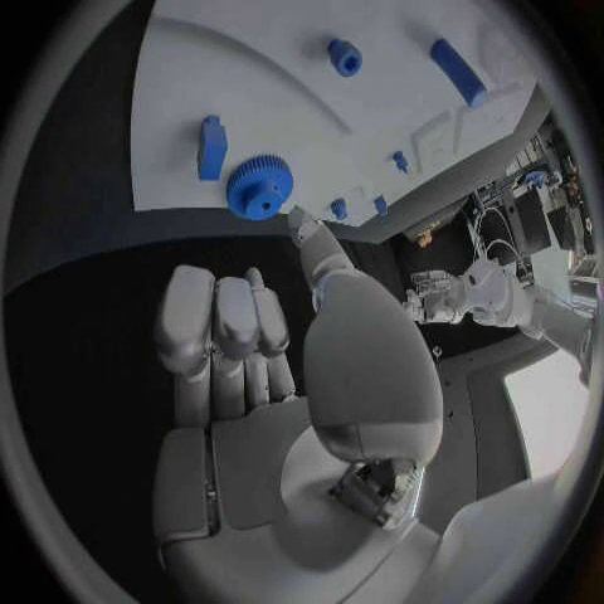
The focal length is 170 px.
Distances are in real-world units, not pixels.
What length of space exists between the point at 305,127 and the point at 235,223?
12.6 cm

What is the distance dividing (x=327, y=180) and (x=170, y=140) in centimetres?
15.7

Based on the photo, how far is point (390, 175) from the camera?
19.7cm

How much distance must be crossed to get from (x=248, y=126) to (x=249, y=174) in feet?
0.099

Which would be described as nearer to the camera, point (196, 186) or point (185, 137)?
point (185, 137)

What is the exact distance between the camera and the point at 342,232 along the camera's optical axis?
1.250 ft

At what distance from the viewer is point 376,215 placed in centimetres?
36.0

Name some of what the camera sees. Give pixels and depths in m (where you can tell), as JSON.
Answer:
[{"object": "gear", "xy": [261, 188], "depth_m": 0.123}, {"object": "small blue block", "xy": [212, 147], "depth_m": 0.065}, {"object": "board", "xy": [302, 88]}]

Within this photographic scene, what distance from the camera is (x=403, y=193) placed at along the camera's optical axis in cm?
26.4

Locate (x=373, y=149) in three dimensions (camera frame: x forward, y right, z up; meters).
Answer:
(0.141, 0.080, 0.128)

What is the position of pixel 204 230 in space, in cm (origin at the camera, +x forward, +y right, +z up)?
(17.9, -11.0, 6.7)

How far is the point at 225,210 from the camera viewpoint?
0.536 ft

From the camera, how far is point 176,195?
0.353ft

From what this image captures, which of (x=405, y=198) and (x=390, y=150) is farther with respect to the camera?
(x=405, y=198)

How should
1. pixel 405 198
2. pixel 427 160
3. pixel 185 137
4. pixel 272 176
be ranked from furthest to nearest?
pixel 405 198, pixel 427 160, pixel 272 176, pixel 185 137

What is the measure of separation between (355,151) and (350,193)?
3.08 inches

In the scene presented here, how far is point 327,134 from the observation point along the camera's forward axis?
0.113m

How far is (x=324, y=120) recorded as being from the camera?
99 millimetres
